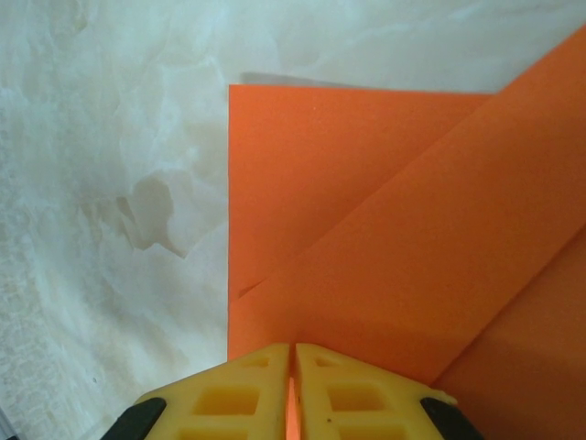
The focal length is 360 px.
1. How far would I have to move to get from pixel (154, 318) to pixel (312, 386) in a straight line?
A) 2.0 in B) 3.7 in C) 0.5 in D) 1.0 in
B) 3.7 in
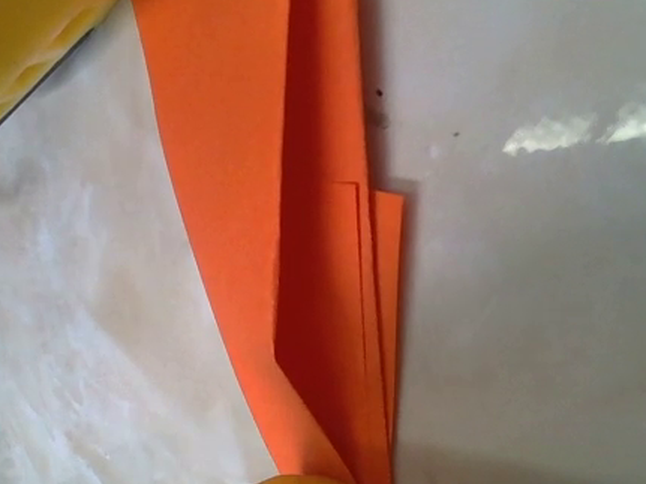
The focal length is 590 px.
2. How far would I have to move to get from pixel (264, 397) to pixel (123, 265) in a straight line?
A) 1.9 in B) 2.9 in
A) 1.9 in
